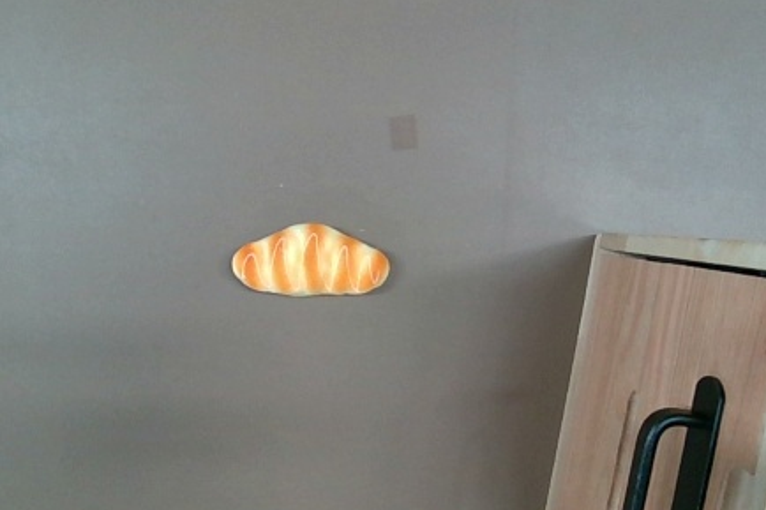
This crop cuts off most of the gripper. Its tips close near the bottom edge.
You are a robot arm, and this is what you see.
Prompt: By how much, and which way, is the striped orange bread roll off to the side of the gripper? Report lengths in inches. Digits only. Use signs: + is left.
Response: 2.2

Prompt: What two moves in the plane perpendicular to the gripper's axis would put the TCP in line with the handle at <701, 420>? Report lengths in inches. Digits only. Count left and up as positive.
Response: [-7.0, -2.1]

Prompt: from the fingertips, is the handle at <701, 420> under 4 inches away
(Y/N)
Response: N

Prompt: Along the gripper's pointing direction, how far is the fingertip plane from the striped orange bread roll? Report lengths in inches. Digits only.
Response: 16.8

